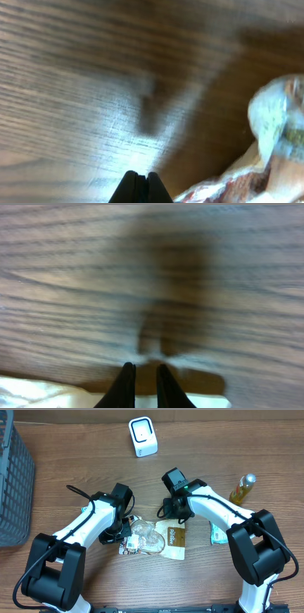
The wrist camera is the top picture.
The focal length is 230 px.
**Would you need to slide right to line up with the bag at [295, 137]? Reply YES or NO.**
YES

